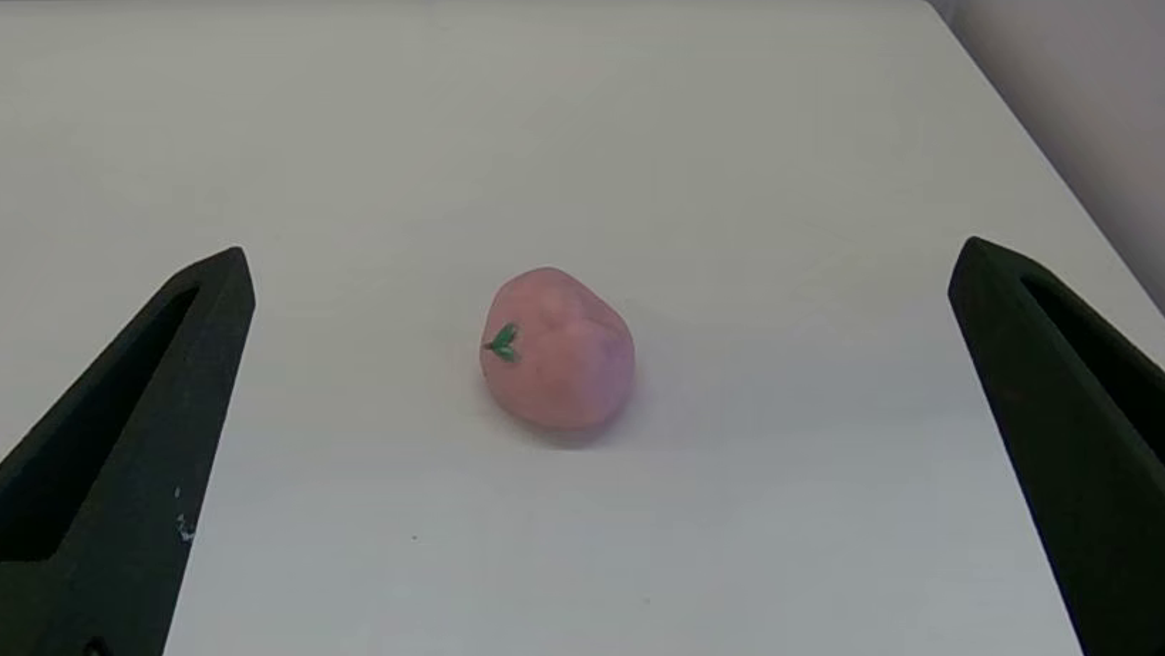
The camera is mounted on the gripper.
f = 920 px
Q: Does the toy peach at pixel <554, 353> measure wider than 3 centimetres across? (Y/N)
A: Y
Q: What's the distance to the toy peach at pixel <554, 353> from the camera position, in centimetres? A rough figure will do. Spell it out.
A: thirty-one centimetres
